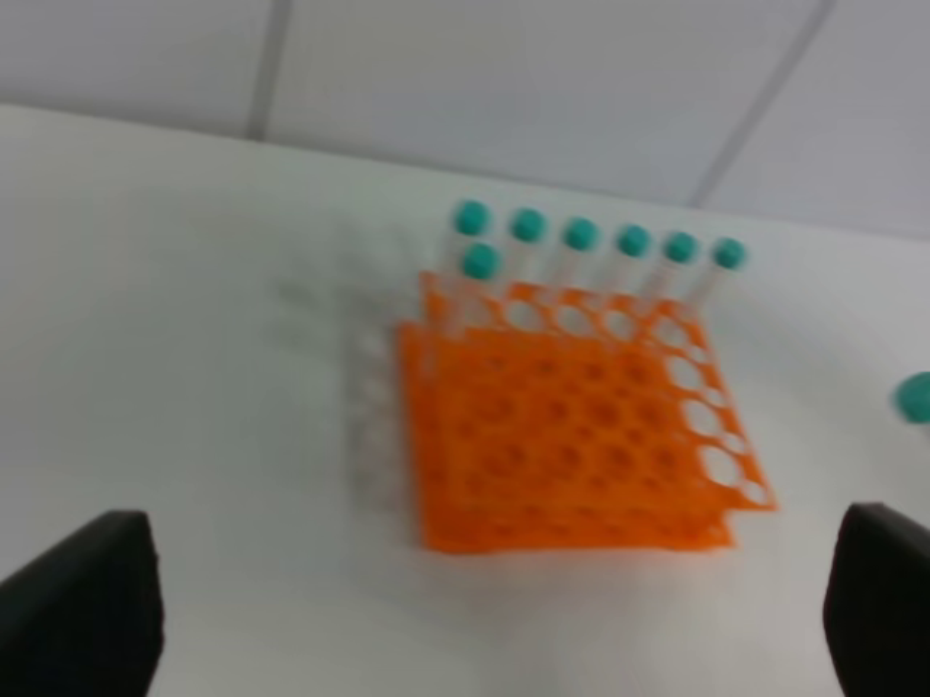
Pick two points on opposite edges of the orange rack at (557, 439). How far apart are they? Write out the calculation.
Physical size ≈ 16.4 cm
Opposite edges: (585, 291), (588, 546)
Size in pixels = √((588 - 585)² + (546 - 291)²) = 255 px
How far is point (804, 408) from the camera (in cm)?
67.6
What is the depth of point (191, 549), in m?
0.436
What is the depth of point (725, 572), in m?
0.545
